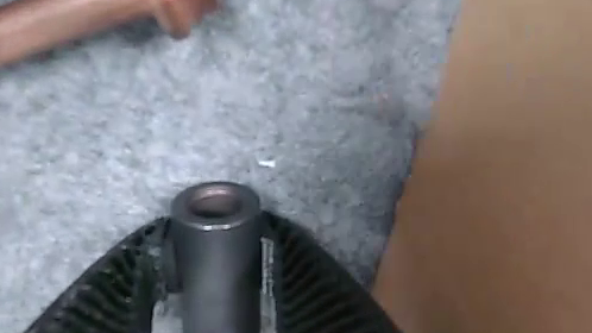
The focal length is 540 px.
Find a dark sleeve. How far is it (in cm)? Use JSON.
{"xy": [218, 283], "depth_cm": 10.7}
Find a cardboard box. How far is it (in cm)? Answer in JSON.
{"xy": [537, 171], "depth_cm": 7.1}
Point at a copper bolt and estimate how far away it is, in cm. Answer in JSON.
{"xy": [39, 16], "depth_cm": 9.2}
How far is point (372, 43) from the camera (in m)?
0.099
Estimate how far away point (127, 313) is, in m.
0.098
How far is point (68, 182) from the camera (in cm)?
11.3
